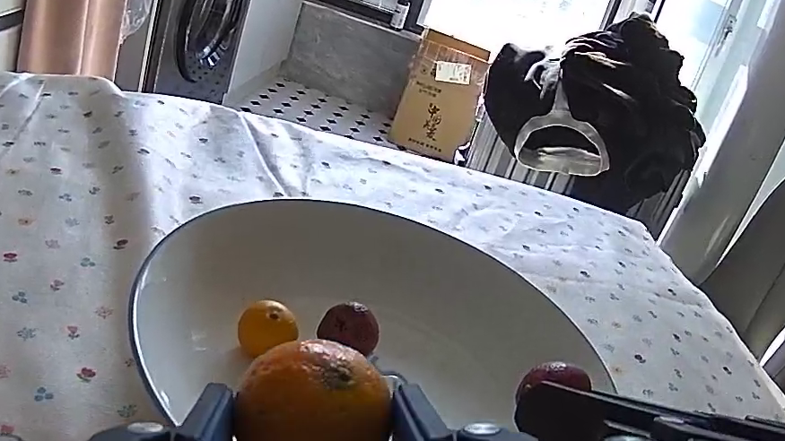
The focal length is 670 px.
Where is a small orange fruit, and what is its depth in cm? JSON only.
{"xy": [310, 410], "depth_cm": 12.6}
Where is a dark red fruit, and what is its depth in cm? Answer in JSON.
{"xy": [350, 324], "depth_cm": 28.0}
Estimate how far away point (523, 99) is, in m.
1.20
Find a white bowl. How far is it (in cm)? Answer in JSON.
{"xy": [465, 324], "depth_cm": 31.9}
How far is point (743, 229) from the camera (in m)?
1.16
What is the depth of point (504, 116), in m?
1.23
